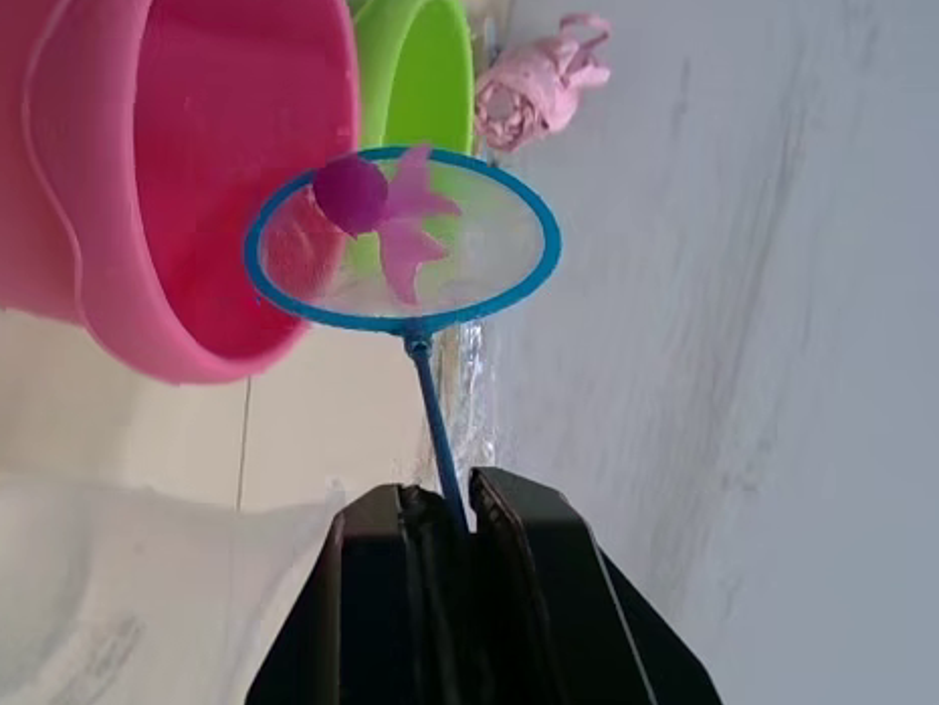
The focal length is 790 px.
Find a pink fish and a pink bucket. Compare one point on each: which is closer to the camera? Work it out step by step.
Pink fish: at (356, 196), depth ≈ 18.1 cm
Pink bucket: at (69, 144), depth ≈ 14.0 cm
Comparison: 14.0 < 18.1
Answer: pink bucket
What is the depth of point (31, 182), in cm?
14.7
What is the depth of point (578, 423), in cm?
70.9
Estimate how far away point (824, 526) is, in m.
0.659
